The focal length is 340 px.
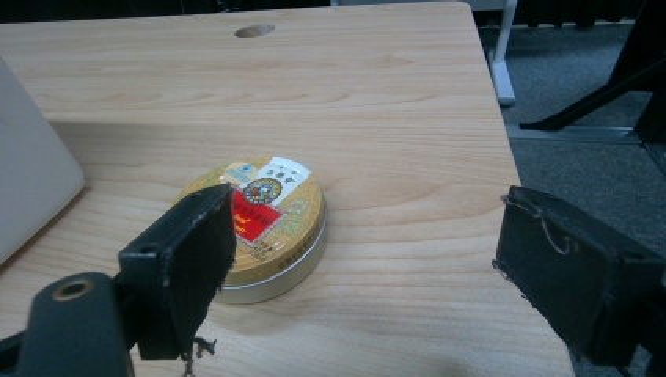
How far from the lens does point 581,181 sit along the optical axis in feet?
3.340

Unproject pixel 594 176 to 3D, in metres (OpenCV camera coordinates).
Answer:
(0.794, -0.034, 1.027)

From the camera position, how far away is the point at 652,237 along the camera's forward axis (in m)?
0.850

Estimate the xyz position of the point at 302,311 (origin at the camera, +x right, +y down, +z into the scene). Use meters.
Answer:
(-0.012, 0.049, 0.136)

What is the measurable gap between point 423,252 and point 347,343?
5.3 centimetres

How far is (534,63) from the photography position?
160.6 centimetres

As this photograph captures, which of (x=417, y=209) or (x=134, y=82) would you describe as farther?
(x=134, y=82)

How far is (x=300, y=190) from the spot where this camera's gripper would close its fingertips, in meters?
0.048

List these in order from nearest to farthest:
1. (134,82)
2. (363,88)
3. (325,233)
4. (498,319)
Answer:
1. (498,319)
2. (325,233)
3. (363,88)
4. (134,82)

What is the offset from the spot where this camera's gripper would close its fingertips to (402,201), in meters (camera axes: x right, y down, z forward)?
(0.027, 0.001, 0.064)

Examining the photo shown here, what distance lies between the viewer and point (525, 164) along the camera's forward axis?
110.1 cm

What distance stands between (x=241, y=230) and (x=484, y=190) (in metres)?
0.123

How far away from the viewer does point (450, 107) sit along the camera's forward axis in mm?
240

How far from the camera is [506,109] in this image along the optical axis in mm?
1343

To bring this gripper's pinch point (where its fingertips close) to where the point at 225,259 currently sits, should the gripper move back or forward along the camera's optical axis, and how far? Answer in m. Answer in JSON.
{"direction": "back", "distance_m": 0.025}

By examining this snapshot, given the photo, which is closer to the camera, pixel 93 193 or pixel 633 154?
pixel 93 193

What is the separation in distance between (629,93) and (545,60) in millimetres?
399

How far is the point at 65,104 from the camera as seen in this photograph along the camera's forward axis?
0.305 m

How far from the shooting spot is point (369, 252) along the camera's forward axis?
0.508 ft

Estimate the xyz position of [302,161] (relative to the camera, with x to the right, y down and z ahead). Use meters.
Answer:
(-0.018, -0.017, 0.210)

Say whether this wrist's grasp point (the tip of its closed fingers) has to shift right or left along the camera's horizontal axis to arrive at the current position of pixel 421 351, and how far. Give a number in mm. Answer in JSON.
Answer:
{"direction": "right", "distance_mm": 23}

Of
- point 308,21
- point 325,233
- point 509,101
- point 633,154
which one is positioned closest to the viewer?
point 325,233

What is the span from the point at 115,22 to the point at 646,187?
133.5cm

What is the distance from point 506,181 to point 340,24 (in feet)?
0.982

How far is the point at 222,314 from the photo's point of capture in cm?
13.8

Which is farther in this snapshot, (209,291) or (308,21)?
(308,21)

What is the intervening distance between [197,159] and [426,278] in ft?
0.527
